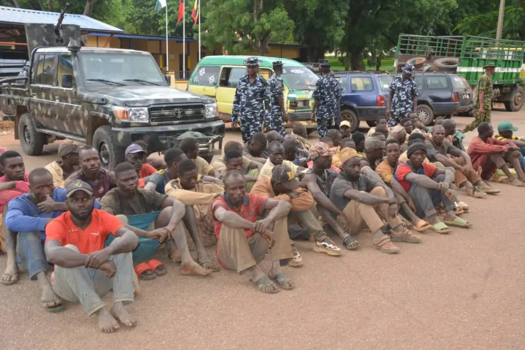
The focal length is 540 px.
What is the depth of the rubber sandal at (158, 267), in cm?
486.3
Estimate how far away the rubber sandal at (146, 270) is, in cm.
477.3
